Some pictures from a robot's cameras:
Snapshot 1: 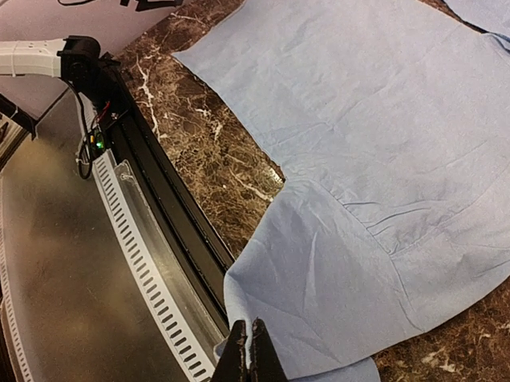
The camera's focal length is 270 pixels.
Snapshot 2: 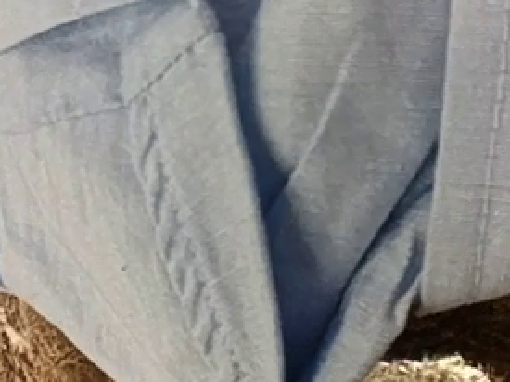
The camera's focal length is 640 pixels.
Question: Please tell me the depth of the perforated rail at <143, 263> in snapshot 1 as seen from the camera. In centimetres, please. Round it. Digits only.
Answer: 33

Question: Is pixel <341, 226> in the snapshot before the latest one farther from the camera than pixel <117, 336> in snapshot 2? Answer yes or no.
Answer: yes

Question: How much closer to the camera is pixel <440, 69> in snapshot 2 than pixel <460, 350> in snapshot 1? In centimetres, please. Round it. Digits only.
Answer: 11

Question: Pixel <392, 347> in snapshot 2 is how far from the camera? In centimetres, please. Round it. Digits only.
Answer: 12

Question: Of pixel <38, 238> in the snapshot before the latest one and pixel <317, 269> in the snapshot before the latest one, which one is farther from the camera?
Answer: pixel <38, 238> in the snapshot before the latest one

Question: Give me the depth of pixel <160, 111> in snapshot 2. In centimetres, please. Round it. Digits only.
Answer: 10

